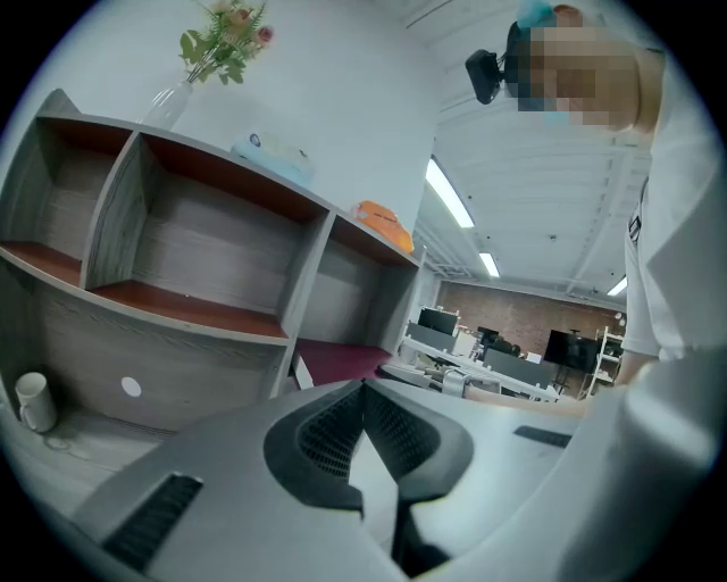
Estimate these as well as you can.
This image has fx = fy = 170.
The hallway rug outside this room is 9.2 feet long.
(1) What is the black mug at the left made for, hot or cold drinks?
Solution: The mug is white, not black; it could suit either
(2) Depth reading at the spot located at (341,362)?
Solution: ~27.6 centimeters
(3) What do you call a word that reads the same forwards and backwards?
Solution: A palindrome
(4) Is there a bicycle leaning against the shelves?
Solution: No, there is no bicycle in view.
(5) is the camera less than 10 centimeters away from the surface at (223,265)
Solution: no
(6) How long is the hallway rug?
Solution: The hallway rug is 9.2 feet long.
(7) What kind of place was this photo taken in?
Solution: An office-like room
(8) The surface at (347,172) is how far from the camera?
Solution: ~37.9 centimeters
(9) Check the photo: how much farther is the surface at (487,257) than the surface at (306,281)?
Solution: ~257.8 centimeters
